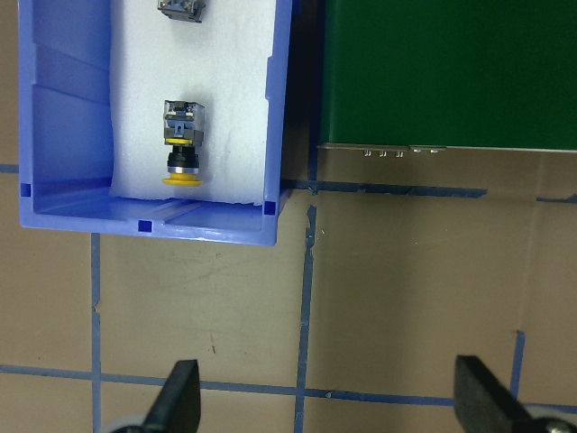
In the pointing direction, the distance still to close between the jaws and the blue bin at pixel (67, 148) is 0.209m.
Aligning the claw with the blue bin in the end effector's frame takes 0.206m left and 0.094m up.
